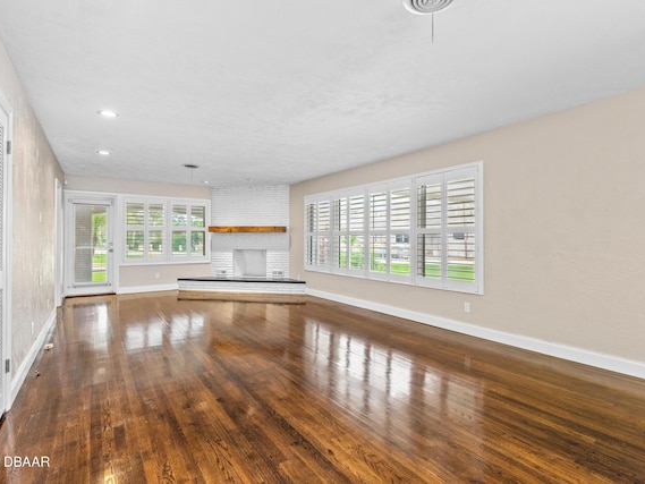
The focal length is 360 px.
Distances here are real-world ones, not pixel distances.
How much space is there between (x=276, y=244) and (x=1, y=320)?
610cm

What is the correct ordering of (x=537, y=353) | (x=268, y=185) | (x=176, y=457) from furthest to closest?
(x=268, y=185)
(x=537, y=353)
(x=176, y=457)

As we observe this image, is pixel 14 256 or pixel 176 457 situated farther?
pixel 14 256

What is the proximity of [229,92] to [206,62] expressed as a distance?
1.75ft

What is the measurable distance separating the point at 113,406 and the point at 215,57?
2566mm

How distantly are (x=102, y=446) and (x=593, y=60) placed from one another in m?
4.08

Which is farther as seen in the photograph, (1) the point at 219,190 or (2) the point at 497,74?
(1) the point at 219,190

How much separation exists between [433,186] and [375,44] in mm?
2904

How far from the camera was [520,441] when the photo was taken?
2.11m

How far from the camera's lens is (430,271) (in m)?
5.03

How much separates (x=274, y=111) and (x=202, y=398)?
269cm

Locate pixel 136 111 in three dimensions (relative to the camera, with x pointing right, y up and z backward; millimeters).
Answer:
(-1874, 1314, -3641)

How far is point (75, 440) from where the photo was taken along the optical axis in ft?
6.85

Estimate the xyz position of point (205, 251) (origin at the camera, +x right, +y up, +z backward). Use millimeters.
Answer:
(-2832, -219, -8768)

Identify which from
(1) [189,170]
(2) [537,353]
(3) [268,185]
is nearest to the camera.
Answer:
(2) [537,353]

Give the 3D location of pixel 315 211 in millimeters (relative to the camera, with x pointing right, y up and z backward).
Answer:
(-142, 634, -7495)

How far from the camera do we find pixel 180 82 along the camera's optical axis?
9.79ft

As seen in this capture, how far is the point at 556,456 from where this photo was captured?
1.97 meters

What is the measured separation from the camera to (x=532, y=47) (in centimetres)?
244

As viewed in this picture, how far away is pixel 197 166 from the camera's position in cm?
627

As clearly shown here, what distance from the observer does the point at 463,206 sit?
4.62 m

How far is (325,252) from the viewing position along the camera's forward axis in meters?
7.23

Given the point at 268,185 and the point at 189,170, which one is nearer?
the point at 189,170
